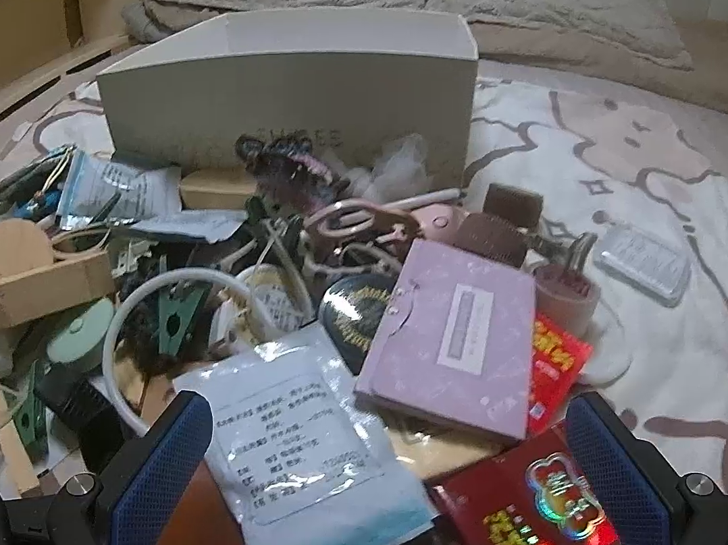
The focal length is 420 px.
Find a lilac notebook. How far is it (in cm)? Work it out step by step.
Position in the image: (448, 343)
Opposite edges: (384, 314), (530, 365)
Size in pixels = √((530 − 384)² + (365 − 314)²) = 155 px
Actual size ≈ 6.5 cm
Depth = focal length × actual size / size in pixels = 420 × 6.5 / 155 = 17.6 cm
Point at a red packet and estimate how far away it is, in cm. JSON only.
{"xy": [529, 519], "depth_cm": 12.0}
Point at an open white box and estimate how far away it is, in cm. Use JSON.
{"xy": [288, 108], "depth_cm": 27.1}
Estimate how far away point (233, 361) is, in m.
0.164
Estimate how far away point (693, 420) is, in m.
0.174
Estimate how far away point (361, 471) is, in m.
0.131
